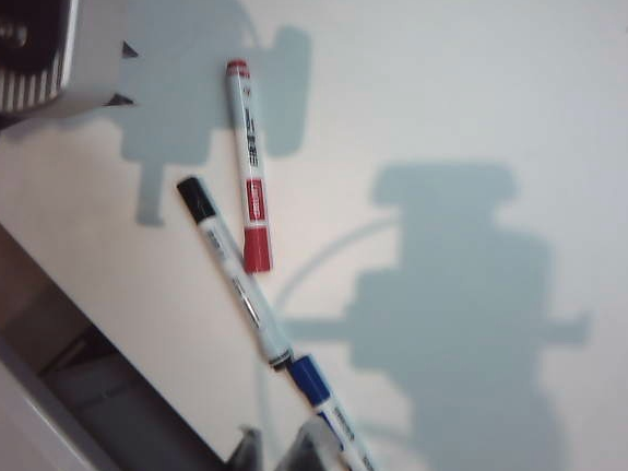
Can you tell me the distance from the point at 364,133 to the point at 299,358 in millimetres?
157

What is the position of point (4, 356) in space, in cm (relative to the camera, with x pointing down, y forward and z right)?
(8.9, 37.1, -22.7)

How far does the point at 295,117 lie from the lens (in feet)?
1.11

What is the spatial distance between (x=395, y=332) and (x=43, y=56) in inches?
10.54

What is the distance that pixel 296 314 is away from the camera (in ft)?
1.11

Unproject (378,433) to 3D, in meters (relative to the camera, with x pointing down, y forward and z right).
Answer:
(0.133, 0.332, 0.043)

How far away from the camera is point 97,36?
120 mm

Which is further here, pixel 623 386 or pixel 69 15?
pixel 623 386

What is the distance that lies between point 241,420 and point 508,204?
230mm

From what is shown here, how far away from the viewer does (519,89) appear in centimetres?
32.4

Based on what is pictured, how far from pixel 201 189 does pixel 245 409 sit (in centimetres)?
15.2

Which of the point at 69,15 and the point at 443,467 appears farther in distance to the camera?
the point at 443,467

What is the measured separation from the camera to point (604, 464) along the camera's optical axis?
318 millimetres

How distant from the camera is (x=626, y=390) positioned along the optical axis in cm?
31.6

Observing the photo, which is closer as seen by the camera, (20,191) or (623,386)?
(623,386)

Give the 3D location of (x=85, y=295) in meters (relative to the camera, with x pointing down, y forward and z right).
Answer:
(0.042, 0.352, -0.159)

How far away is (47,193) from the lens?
0.36 metres

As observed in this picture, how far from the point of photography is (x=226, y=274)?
12.96 inches

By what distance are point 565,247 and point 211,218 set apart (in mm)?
233

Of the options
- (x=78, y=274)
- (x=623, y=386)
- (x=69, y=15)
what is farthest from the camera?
(x=78, y=274)

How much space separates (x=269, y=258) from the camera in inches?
13.06

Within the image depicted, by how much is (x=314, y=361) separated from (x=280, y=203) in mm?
109

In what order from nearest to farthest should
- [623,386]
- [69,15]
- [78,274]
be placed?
1. [69,15]
2. [623,386]
3. [78,274]
